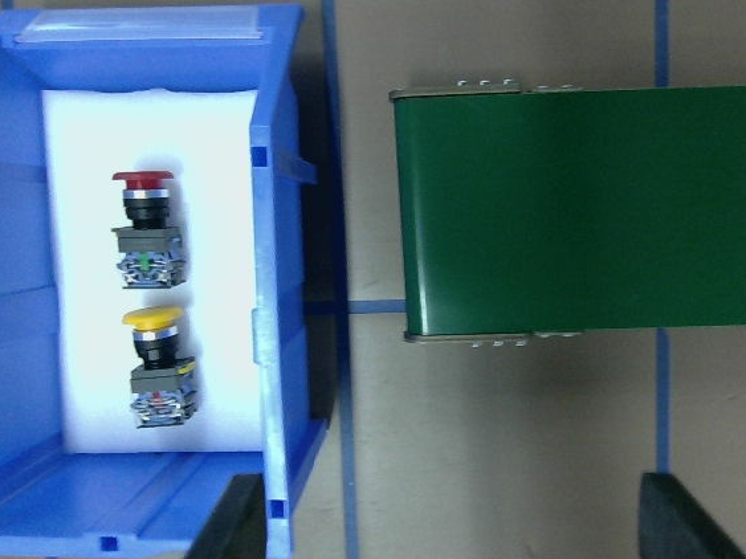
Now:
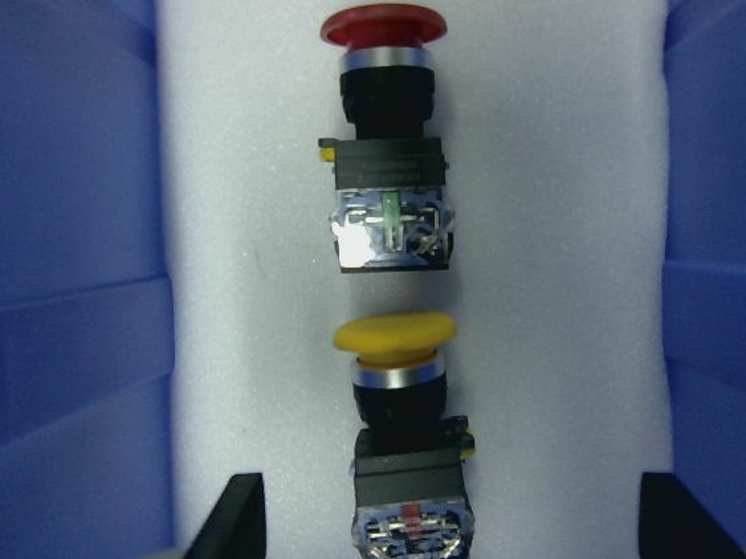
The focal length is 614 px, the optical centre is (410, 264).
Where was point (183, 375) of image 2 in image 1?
[63, 333]
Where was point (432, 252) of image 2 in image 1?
[164, 280]
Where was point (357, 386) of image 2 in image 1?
[134, 340]
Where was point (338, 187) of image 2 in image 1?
[120, 251]
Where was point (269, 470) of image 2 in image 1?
[105, 380]
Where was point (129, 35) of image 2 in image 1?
[30, 175]
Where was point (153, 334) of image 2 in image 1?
[44, 314]
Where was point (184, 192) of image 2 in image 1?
[62, 245]
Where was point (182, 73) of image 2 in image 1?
[60, 188]
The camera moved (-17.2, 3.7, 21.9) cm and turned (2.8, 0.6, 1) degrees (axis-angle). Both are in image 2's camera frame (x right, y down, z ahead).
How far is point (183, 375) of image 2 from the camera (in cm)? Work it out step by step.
Match in image 1: (63, 333)
Lens distortion: small
With the camera's turn undone = (63, 333) rotated by (-2.8, -0.6, -1) degrees = (54, 370)
Parallax in x = 54 - 183 = -129 px
Pixels from centre = 54 - 410 = -356 px
Depth = (focal length * move right - pixels from centre * move ahead) / parallax = (614 * (-17.2) - (-356) * 21.9) / (-129) = (-10560.8 - (-7796.4)) / (-129) = -2764.4 / (-129) = 21.4 cm
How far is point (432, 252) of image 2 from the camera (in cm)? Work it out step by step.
Match in image 1: (164, 280)
Lens distortion: small
With the camera's turn undone = (164, 280) rotated by (-2.8, -0.6, -1) degrees = (156, 315)
Parallax in x = 156 - 432 = -276 px
Pixels from centre = 156 - 410 = -254 px
Depth = (focal length * move right - pixels from centre * move ahead) / parallax = (614 * (-17.2) - (-254) * 21.9) / (-276) = (-10560.8 - (-5562.6)) / (-276) = -4998.2 / (-276) = 18.1 cm
